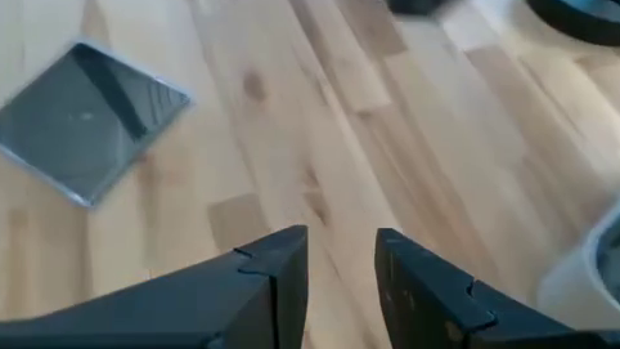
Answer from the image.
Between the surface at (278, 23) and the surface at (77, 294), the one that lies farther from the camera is the surface at (278, 23).
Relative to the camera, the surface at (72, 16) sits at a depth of 42.9 cm.
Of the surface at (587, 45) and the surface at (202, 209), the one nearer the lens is the surface at (202, 209).
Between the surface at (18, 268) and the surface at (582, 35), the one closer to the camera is the surface at (18, 268).
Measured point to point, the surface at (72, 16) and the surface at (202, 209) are 27.6 cm apart.
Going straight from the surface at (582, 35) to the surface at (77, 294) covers 48.2 cm.
